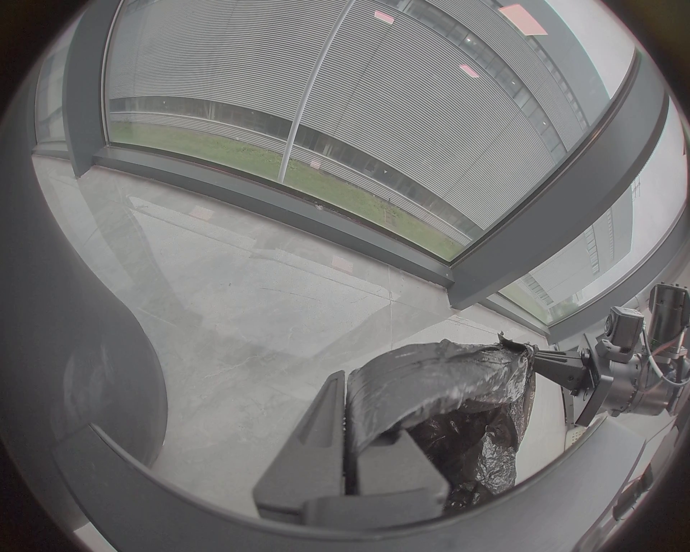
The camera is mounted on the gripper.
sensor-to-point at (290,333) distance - 340 mm
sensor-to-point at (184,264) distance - 307 mm
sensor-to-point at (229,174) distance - 426 mm
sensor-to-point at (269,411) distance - 253 mm
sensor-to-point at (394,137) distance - 357 mm
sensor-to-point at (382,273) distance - 535 mm
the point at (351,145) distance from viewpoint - 382 mm
